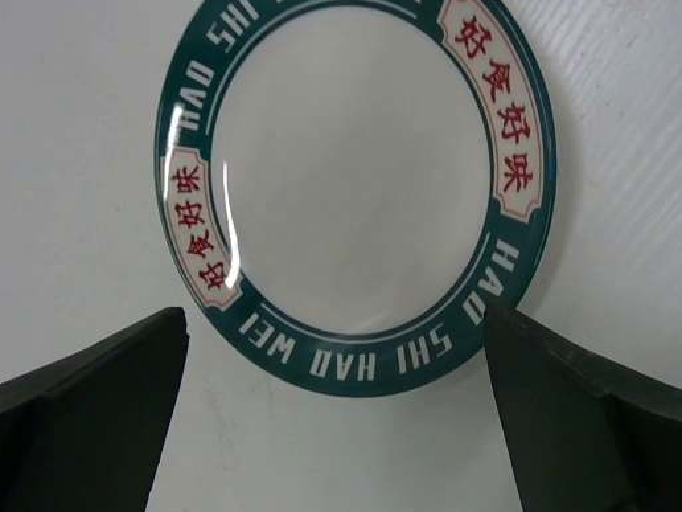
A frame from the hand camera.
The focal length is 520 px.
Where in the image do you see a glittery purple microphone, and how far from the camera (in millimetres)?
I can't tell, because I don't see any glittery purple microphone.

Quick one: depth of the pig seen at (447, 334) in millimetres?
This image doesn't seem to have a pig in it.

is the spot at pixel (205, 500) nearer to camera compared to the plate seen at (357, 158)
No.

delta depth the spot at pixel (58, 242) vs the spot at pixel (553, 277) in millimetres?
Something like 165 millimetres.

